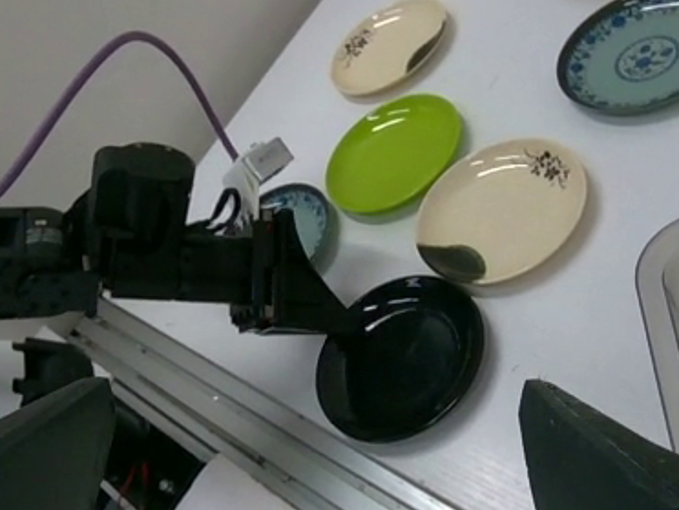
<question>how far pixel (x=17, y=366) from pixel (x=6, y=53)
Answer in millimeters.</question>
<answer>413 mm</answer>
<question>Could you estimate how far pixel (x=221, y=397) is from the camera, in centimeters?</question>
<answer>68.4 cm</answer>
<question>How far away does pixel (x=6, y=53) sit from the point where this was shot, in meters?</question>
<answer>0.822 m</answer>
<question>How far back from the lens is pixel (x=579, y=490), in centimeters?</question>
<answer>10.9 cm</answer>
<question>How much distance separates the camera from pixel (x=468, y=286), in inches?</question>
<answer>23.2 in</answer>
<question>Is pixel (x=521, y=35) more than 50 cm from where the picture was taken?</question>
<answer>yes</answer>
